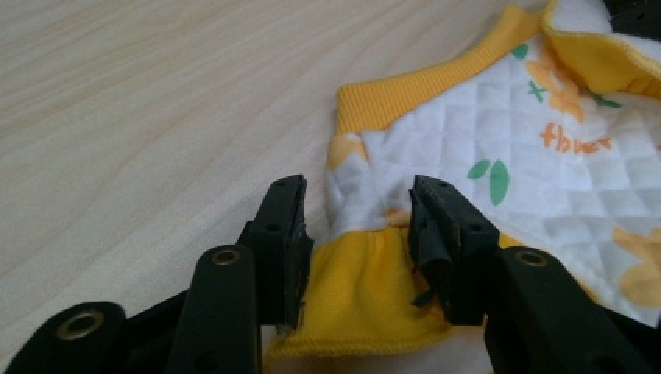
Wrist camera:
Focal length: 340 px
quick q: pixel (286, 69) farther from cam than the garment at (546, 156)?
Yep.

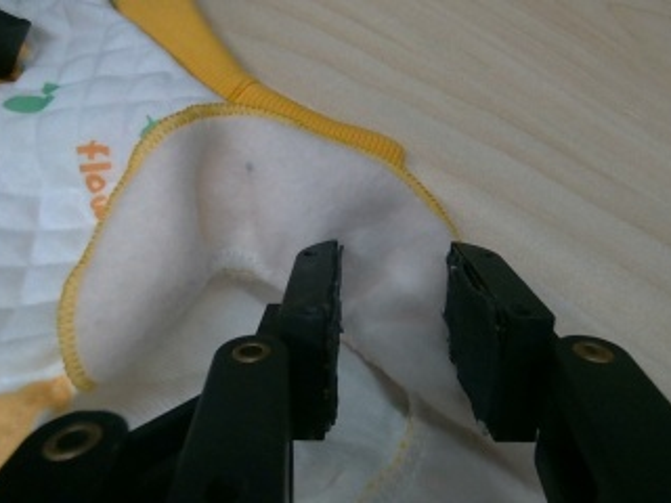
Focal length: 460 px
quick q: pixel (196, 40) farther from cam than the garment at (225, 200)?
Yep.

